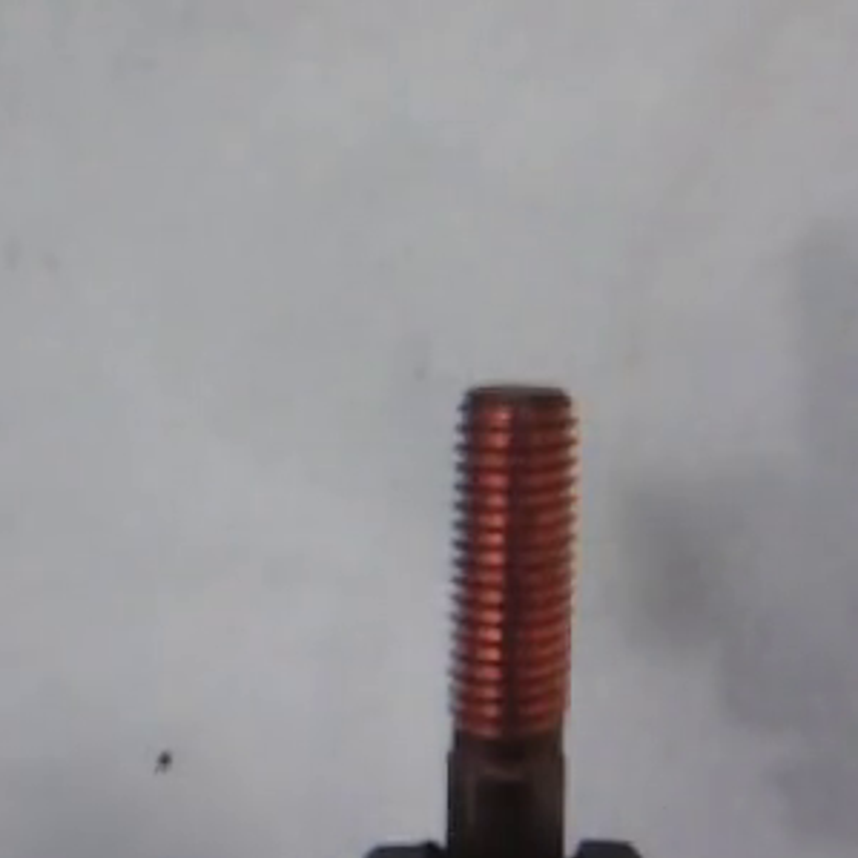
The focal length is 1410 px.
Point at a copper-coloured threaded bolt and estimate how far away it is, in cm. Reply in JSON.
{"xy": [515, 583], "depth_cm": 10.2}
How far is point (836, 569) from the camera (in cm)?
17.2
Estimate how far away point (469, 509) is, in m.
0.103
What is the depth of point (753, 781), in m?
0.186
